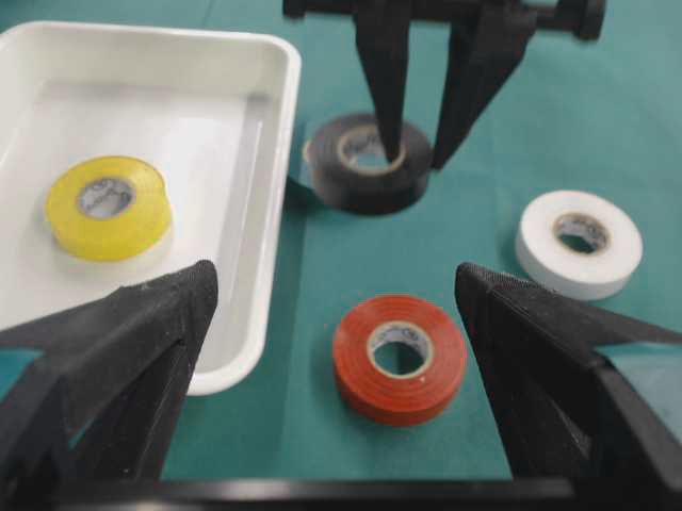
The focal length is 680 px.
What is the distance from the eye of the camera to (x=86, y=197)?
43.4 cm

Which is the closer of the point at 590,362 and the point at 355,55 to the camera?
the point at 590,362

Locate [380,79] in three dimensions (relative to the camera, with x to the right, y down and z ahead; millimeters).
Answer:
(20, -69, 271)

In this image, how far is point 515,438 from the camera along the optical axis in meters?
0.128

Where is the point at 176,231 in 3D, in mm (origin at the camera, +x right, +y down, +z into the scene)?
(-100, -12, 440)

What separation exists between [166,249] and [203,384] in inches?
5.03

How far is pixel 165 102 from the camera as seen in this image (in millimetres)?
516

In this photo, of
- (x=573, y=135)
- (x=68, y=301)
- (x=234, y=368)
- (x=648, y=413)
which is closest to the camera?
(x=648, y=413)

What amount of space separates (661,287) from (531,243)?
8.9 centimetres

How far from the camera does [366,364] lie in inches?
14.42

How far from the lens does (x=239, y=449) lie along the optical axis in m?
0.355

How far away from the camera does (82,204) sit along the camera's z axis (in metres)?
0.426

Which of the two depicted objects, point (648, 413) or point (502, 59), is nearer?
point (648, 413)

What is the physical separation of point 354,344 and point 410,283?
0.069 m

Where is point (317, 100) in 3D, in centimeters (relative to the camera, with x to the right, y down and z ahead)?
(-1.1, -11.7, 52.7)

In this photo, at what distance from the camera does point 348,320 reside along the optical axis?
1.256 feet

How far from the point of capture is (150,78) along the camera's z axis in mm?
519

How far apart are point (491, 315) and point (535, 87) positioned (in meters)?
0.455

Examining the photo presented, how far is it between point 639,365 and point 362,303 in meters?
0.297

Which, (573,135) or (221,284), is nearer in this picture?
(221,284)

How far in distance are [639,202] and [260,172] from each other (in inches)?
10.46

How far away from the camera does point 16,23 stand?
57.1cm

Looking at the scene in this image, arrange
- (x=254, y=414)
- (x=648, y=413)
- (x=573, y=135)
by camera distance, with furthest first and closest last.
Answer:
(x=573, y=135)
(x=254, y=414)
(x=648, y=413)
